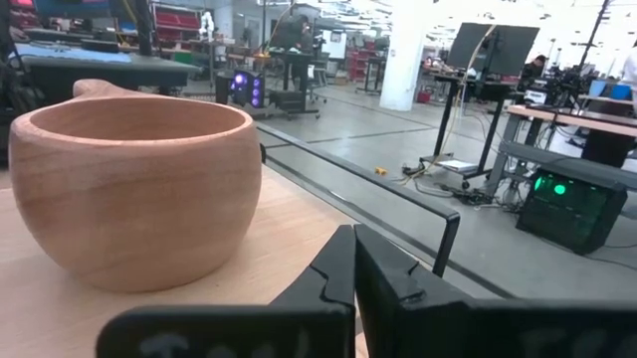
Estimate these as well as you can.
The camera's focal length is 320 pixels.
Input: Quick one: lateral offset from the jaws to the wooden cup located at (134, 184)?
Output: 7 cm to the left, more or less.
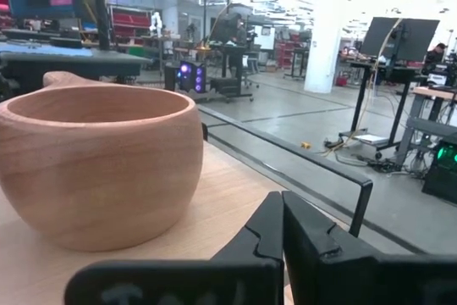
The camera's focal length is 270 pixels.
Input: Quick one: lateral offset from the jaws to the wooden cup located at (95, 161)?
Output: 7 cm to the left, more or less.
